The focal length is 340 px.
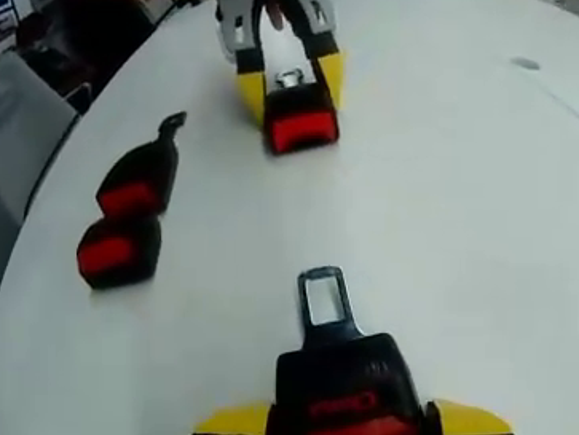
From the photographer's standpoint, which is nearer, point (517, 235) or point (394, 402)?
point (394, 402)

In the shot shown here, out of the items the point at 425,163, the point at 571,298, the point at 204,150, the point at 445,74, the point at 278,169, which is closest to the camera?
the point at 571,298

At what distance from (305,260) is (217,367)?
2.76 inches

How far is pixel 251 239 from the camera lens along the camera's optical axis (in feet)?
0.633

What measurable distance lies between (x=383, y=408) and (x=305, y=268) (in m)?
0.088

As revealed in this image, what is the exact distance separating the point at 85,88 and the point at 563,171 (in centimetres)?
203.9

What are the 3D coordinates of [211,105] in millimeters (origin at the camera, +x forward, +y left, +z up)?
(342, 85, 120)

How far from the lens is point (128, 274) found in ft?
0.597

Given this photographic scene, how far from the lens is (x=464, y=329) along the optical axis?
0.420 ft

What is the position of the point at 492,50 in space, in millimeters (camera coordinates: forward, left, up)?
(352, -255, 236)

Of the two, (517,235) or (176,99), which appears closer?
(517,235)

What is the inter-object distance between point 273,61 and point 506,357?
407 mm

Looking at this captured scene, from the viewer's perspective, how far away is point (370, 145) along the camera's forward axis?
23.2 cm

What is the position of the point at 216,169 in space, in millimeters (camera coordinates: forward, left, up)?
(252, 56, 37)

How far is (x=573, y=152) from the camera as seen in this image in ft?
0.630

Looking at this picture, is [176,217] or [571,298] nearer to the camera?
[571,298]

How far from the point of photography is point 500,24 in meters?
0.453

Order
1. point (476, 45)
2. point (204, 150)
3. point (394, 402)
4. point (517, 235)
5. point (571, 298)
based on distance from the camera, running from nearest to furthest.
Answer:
point (394, 402) → point (571, 298) → point (517, 235) → point (204, 150) → point (476, 45)

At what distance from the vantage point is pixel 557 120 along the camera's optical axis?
0.735ft

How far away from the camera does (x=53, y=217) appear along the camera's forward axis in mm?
279

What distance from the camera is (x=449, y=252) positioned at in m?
0.157

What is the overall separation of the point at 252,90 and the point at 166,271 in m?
0.154

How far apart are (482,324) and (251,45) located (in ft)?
0.833
